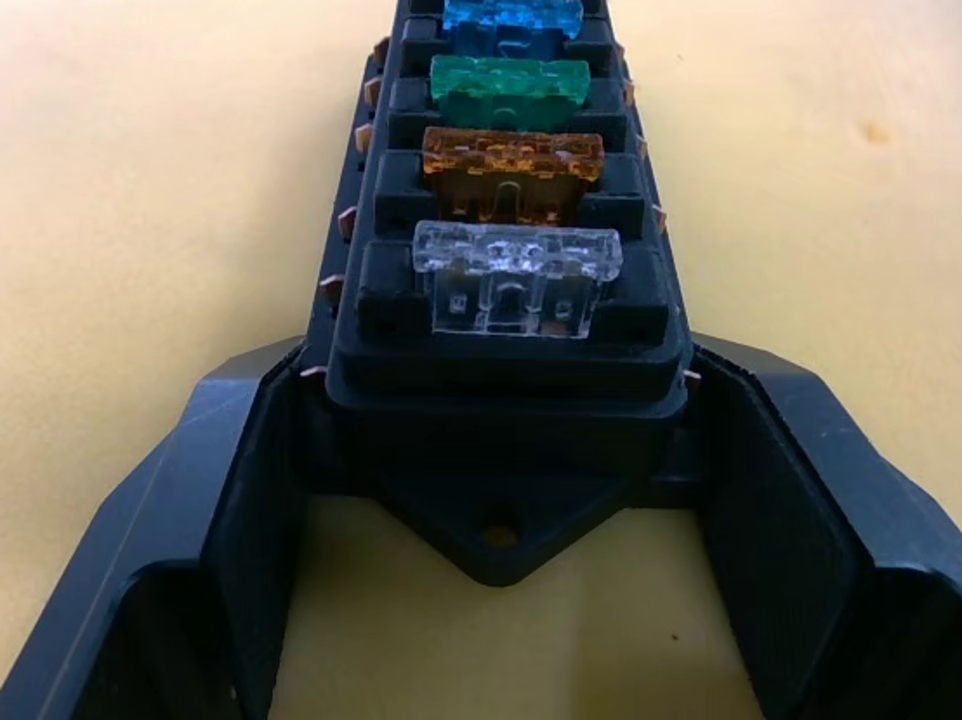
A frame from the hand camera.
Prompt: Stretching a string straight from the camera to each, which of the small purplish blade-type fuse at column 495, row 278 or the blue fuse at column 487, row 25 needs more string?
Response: the blue fuse

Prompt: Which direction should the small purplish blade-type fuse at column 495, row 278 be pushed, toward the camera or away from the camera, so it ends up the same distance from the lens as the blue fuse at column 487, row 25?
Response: away from the camera

